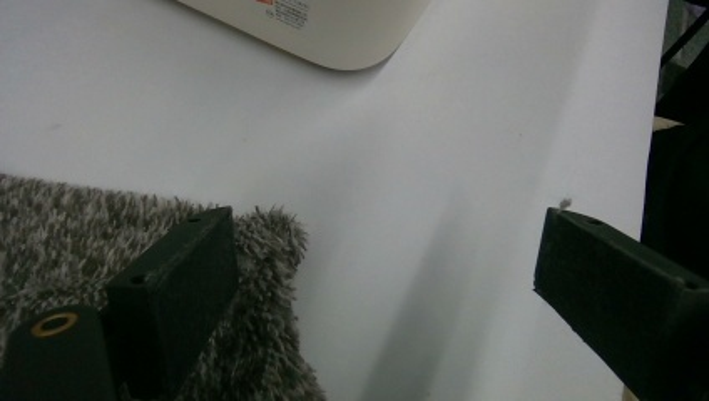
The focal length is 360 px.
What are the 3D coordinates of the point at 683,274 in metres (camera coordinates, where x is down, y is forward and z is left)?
(0.013, 0.065, -0.059)

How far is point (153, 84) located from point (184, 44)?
30 millimetres

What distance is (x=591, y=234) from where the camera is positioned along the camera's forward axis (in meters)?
0.080

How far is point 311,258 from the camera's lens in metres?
0.146

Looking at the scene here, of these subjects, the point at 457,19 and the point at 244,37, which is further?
the point at 457,19

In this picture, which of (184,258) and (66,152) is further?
(66,152)

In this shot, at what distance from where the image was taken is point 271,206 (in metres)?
0.153

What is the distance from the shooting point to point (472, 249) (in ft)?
0.510

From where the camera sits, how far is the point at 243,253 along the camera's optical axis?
0.326 feet

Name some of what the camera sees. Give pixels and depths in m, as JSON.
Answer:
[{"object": "cloth", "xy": [82, 226], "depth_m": 0.122}]

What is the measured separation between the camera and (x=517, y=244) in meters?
0.159

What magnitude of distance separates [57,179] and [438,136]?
16.8cm

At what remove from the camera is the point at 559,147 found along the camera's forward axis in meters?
0.185

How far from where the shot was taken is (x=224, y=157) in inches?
6.32

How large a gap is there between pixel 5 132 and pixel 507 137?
8.99 inches

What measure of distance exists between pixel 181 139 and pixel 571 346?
186mm

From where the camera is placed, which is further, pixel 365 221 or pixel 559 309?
pixel 365 221

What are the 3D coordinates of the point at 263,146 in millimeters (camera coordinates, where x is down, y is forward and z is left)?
(-25, 165, 42)
